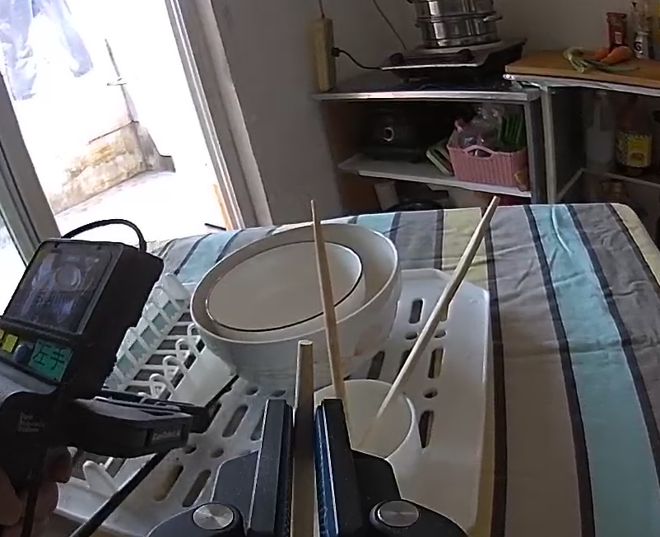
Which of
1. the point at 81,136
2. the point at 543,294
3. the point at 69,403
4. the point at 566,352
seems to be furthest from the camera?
the point at 81,136

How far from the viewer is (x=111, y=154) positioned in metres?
3.193

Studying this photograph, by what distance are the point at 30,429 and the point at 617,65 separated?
4.320 feet

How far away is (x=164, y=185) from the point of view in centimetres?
323.6

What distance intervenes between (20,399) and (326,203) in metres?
1.586

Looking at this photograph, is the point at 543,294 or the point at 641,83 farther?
the point at 641,83

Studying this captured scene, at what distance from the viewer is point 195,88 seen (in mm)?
1416

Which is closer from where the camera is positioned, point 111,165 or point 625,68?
point 625,68

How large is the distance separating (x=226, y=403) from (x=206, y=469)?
0.066 metres

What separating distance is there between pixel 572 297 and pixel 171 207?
2.754 meters

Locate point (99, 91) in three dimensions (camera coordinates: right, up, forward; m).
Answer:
(-1.434, 1.129, 2.823)

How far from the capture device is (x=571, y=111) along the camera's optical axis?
1.245 metres

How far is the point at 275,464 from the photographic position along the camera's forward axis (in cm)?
9.4

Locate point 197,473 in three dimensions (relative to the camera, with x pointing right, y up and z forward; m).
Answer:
(-0.087, -0.137, 0.311)

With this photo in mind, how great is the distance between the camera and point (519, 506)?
0.251m

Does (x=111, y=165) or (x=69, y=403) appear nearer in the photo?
(x=69, y=403)

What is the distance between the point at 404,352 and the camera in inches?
14.93

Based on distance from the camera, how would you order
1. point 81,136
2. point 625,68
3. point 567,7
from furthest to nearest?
1. point 81,136
2. point 567,7
3. point 625,68

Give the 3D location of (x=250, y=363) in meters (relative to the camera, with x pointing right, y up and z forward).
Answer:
(-0.051, -0.061, 0.322)

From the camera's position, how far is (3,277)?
115.6 centimetres

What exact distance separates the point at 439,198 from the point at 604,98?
0.662 meters

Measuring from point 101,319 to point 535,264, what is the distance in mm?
386

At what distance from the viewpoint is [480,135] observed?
4.273 ft
